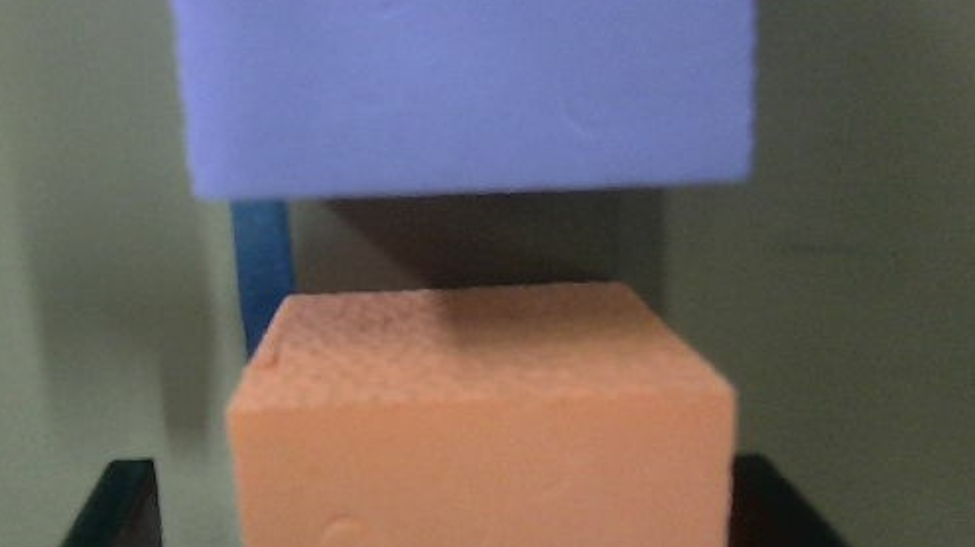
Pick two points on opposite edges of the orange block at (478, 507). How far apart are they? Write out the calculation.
Physical span ~ 5.7 cm
Edges: (241, 507), (727, 507)
Span in the image = 727 - 241 = 486 px
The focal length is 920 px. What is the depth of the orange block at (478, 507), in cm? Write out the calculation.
Depth = focal length * physical span / span in the image = 920 * 5.7 / 486 = 10.8 cm
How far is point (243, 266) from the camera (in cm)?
16.5
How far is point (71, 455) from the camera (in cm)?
17.3
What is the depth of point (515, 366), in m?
0.12
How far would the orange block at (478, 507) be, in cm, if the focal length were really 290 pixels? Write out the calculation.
Depth = focal length * physical span / span in the image = 290 * 5.7 / 486 = 3.4 cm
